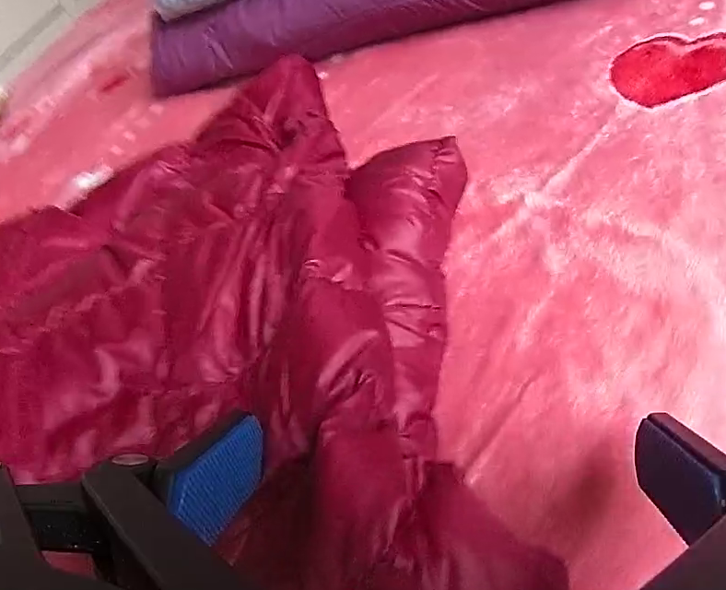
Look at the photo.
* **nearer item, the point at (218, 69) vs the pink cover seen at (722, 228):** pink cover seen at (722, 228)
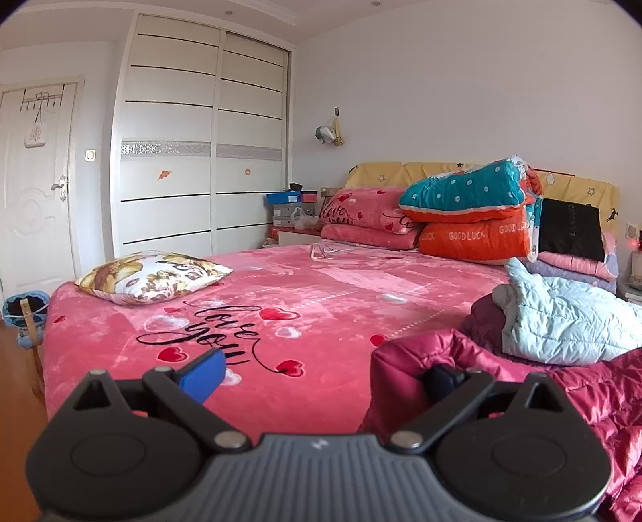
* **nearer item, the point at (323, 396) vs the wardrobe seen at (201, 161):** point at (323, 396)
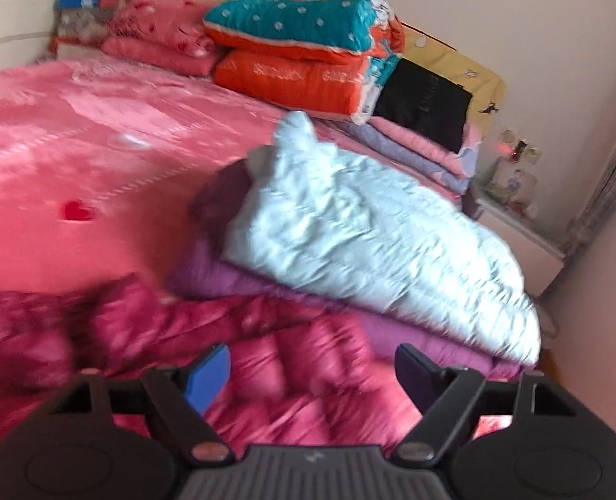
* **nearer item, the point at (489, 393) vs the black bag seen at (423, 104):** point at (489, 393)
